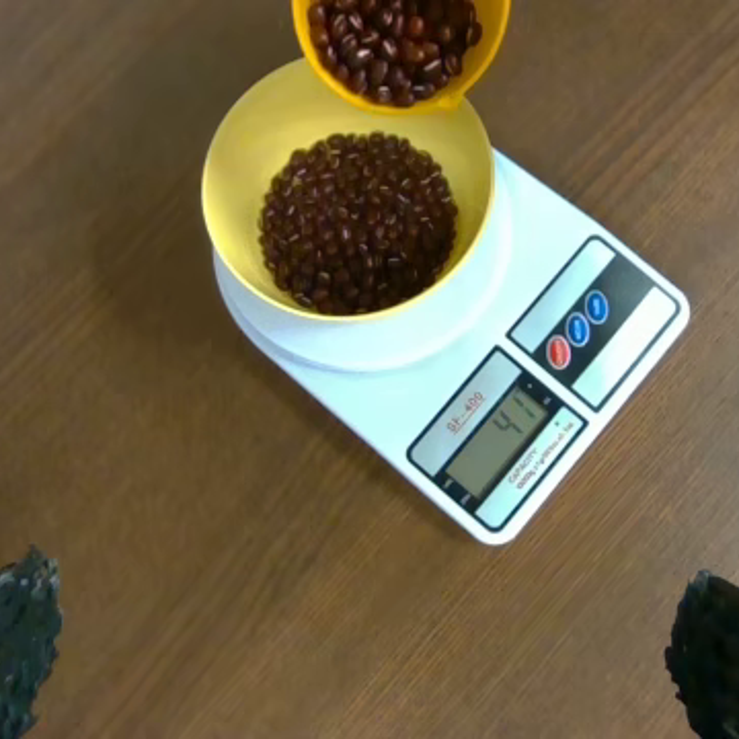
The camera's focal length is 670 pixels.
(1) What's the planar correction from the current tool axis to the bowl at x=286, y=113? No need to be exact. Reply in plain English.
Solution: In the end effector's frame, pointing the fingers straight at the bowl at x=286, y=113 calls for a shift of 4cm to the left and 4cm up.
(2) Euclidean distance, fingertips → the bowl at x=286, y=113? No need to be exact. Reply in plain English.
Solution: Straight-line range from the fingertips to the bowl at x=286, y=113: 26cm.
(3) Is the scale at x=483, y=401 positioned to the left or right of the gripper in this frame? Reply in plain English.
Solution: Relative to the end effector, the scale at x=483, y=401 falls on the right.
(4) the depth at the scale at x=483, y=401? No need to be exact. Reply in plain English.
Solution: The scale at x=483, y=401 is at a depth of 31cm.
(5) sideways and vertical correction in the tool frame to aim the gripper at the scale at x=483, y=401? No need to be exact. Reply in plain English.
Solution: The alignment correction needed for the scale at x=483, y=401 in the tool frame is 5cm to the right and 8cm down.
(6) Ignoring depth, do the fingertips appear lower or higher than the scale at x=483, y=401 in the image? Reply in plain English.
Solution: The fingertips are lower in the image.
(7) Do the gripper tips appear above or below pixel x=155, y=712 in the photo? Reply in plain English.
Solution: In the photo, the gripper tips are above pixel x=155, y=712.
